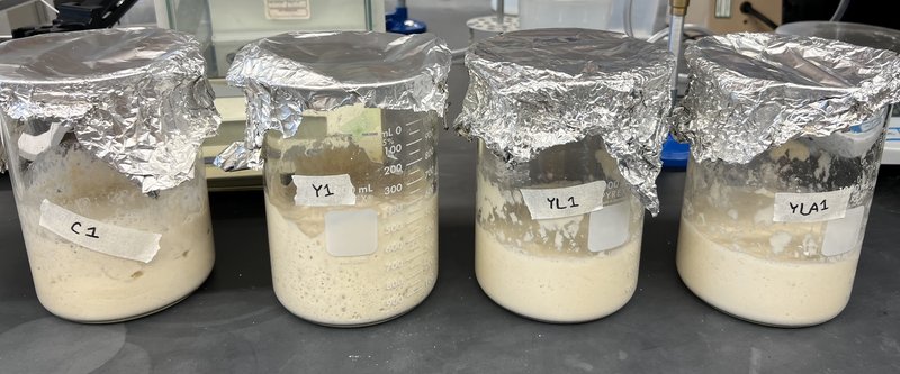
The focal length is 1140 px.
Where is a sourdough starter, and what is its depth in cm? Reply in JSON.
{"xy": [115, 206], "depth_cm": 69.3}
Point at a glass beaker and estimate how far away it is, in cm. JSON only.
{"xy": [353, 213], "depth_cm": 67.7}
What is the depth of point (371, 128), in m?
0.682
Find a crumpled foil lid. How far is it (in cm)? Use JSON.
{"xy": [332, 81], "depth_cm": 63.4}
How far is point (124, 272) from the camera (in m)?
0.702
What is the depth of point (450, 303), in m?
0.748
